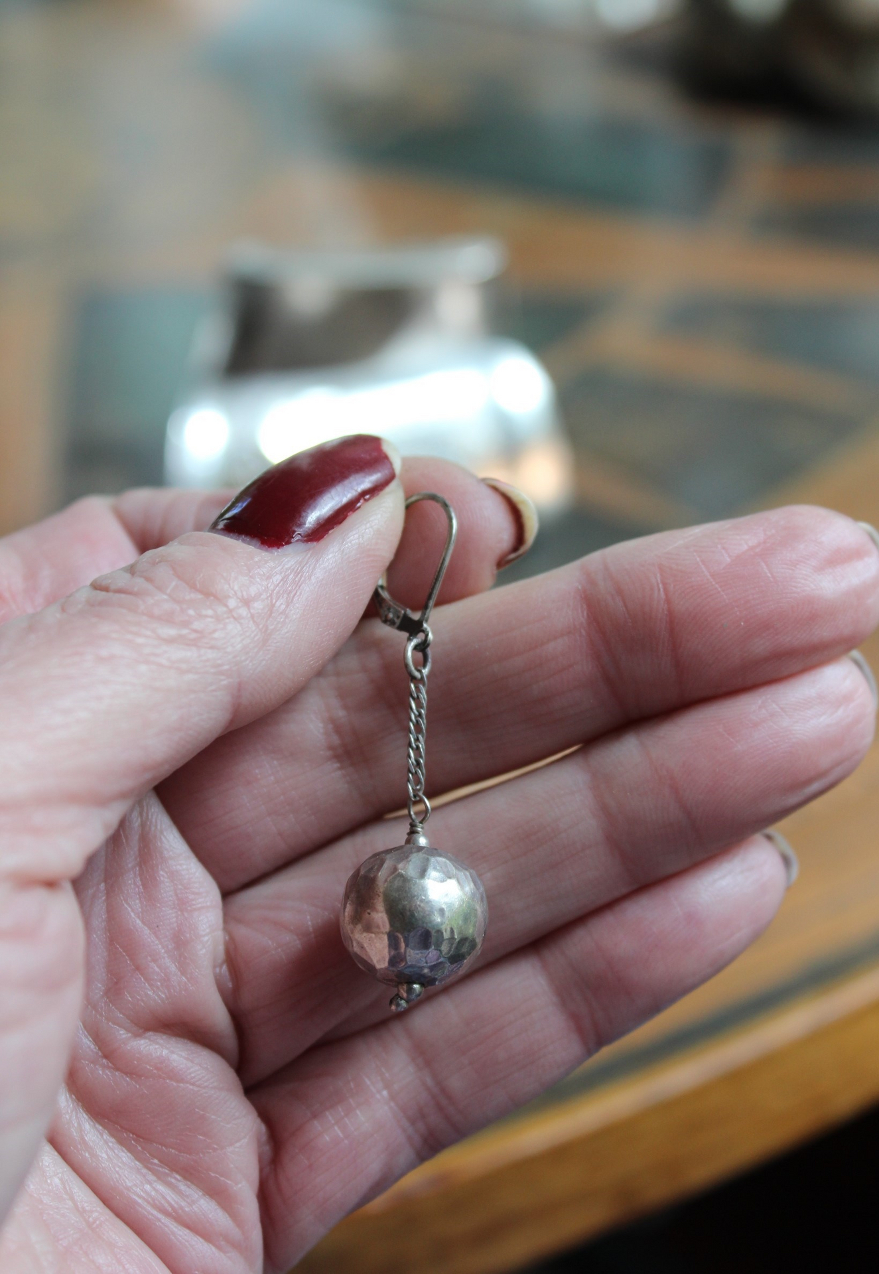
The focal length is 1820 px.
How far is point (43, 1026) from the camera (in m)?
0.16
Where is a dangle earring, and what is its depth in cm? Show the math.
Position in the image: (413, 876)
Opposite edges: (405, 1006), (424, 491)
Apparent size = sqrt((424 - 405)^2 + (1006 - 491)^2) = 515 px
Real size: about 4.8 cm
Distance from the camera = focal length * real size / apparent size = 1820 * 4.8 / 515 = 17.0 cm
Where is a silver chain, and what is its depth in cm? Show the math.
Position in the image: (416, 726)
Opposite edges: (414, 831), (424, 624)
Apparent size = sqrt((424 - 414)^2 + (831 - 624)^2) = 207 px
Real size: about 2.1 cm
Distance from the camera = focal length * real size / apparent size = 1820 * 2.1 / 207 = 18.5 cm
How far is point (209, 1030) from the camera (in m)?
0.18
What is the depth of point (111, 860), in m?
0.18
